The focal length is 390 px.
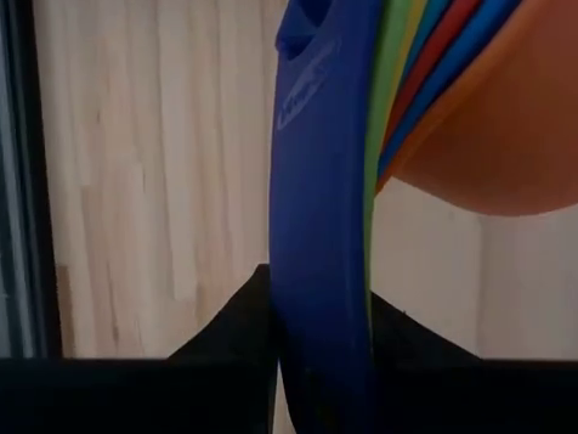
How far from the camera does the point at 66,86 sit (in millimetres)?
355

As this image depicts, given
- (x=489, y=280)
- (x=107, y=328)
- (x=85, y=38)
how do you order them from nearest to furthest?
(x=489, y=280) < (x=85, y=38) < (x=107, y=328)

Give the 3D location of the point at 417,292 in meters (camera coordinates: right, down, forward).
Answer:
(0.098, 0.058, 0.307)

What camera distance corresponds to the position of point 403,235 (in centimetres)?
30.5

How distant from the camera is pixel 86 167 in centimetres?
35.9

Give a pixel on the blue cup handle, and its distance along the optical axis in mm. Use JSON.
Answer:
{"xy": [322, 217], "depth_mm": 69}

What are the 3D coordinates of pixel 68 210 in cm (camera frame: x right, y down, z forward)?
(-21.4, -0.6, 36.9)

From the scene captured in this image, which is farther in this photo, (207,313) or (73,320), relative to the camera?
(73,320)

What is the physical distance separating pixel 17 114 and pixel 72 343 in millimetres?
230

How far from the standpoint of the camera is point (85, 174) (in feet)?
1.18

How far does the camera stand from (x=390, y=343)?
0.07 meters

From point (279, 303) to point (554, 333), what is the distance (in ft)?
0.95

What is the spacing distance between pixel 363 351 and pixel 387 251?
25.4cm

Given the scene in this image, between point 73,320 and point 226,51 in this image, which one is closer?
point 226,51

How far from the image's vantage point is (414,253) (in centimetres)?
30.4

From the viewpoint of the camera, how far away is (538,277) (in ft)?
0.94

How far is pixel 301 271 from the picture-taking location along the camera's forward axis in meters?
0.07

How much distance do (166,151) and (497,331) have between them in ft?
0.99
